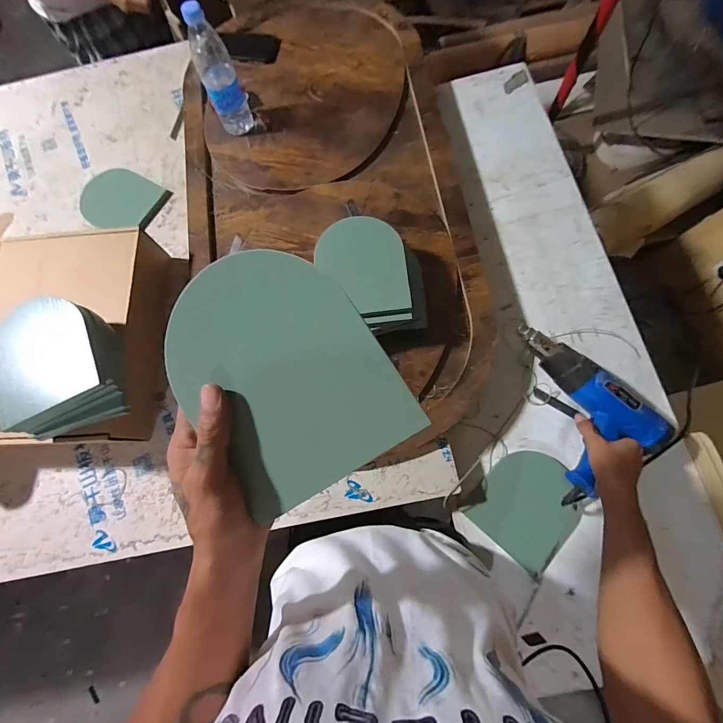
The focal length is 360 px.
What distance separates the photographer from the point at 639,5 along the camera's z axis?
162.5 cm

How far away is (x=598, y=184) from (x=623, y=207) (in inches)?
8.08

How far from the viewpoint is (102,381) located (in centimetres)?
50.1

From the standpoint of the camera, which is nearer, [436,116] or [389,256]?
[389,256]

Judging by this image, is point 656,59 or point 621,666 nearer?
point 621,666

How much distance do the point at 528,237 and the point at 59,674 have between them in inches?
81.38

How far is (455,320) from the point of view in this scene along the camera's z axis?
656 mm

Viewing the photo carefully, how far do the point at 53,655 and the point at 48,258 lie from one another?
1492 mm

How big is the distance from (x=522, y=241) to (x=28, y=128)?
3.860ft

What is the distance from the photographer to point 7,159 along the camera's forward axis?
0.86 meters

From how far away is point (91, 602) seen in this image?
1.37m

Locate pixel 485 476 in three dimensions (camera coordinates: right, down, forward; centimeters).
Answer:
(22.2, 20.7, 65.1)

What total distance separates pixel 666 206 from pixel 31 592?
274.9 cm

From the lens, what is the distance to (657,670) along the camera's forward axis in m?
0.35

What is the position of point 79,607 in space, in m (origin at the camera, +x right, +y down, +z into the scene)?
(-1.053, 0.921, 1.343)

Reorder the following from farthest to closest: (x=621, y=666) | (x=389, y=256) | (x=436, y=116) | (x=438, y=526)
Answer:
(x=436, y=116), (x=438, y=526), (x=389, y=256), (x=621, y=666)

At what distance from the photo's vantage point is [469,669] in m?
0.24

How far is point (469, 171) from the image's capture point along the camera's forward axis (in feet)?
2.60

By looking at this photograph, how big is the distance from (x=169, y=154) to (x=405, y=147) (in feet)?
1.75

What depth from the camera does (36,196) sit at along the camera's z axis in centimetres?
83.0

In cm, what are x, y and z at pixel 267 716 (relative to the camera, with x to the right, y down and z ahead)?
(-5.4, 20.4, 20.7)

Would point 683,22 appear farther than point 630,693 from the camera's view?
Yes

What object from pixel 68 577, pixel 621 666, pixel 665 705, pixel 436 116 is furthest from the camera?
pixel 68 577
